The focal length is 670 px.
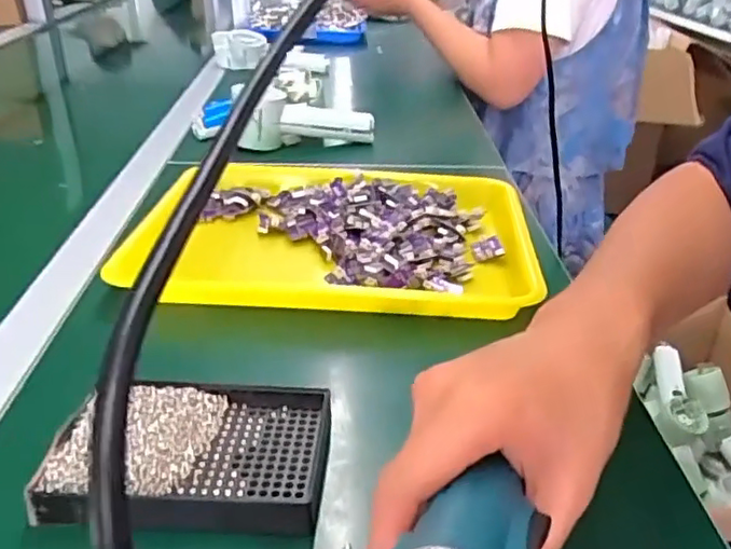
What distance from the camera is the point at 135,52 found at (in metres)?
2.69

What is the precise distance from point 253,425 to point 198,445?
0.03 m

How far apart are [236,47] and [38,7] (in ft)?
2.10

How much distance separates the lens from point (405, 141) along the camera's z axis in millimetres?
1189

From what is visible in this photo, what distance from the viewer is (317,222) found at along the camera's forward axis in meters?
0.61

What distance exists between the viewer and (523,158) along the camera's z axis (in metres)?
1.13

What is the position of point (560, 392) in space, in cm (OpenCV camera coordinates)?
(7.5, 4.6, 25.3)

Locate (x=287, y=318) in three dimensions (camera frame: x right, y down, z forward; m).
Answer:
(-0.059, 0.034, 0.514)

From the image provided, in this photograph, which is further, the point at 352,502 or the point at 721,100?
the point at 721,100

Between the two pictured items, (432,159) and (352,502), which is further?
(432,159)

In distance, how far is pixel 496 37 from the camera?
3.423 feet

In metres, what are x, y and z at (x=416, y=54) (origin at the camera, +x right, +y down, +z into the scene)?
(0.089, -0.376, 1.154)

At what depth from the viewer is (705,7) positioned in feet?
5.99

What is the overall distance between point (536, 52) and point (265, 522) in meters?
0.87

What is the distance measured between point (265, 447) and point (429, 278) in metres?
0.21

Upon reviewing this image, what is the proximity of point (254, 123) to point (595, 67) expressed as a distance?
578 mm

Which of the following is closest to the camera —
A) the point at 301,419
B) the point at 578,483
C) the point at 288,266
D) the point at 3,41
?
the point at 578,483

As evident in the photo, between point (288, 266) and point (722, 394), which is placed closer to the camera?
point (288, 266)

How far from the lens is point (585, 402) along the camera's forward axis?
258mm

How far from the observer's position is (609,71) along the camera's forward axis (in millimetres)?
1070

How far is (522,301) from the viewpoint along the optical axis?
48.6cm

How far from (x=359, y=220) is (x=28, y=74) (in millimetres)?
1196

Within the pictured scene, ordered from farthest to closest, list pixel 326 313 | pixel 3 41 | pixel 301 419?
pixel 3 41 → pixel 326 313 → pixel 301 419
